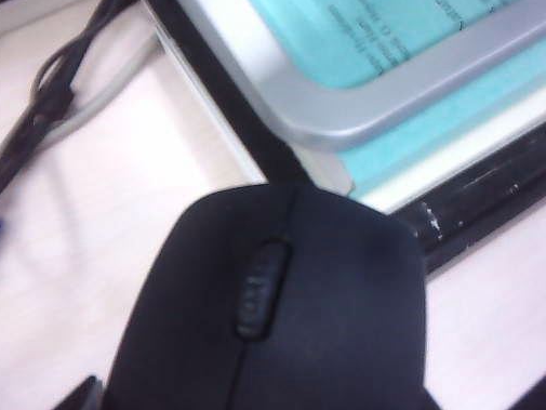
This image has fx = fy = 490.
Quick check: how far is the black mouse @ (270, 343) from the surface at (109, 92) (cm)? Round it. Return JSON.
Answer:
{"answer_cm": 26}
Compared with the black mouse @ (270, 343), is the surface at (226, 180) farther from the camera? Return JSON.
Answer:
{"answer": true}
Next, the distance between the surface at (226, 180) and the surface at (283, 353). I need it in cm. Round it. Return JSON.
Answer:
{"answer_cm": 21}
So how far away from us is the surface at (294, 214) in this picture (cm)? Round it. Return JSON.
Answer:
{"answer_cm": 10}
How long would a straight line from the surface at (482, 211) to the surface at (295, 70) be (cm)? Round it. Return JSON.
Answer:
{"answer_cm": 12}
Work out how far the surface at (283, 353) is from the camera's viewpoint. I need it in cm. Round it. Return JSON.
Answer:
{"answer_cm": 9}
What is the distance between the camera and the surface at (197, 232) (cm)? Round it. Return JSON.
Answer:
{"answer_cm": 10}
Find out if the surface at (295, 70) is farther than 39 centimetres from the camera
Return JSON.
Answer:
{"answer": false}
